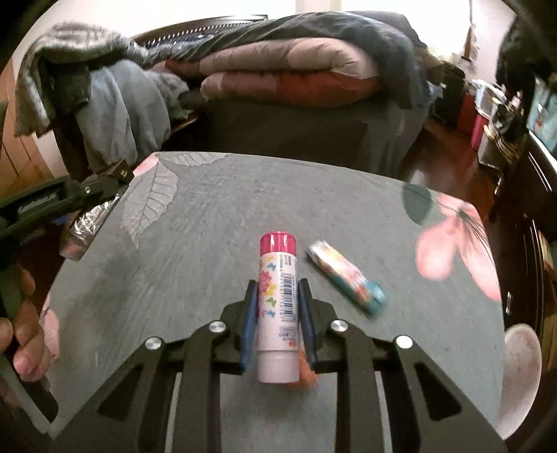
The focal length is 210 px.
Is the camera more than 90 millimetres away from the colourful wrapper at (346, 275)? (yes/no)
Yes.

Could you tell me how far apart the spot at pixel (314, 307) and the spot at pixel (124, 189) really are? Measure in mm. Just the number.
180

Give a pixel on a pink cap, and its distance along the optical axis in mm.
(278, 243), 121 millimetres

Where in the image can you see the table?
(216, 216)

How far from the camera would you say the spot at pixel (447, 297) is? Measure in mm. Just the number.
149

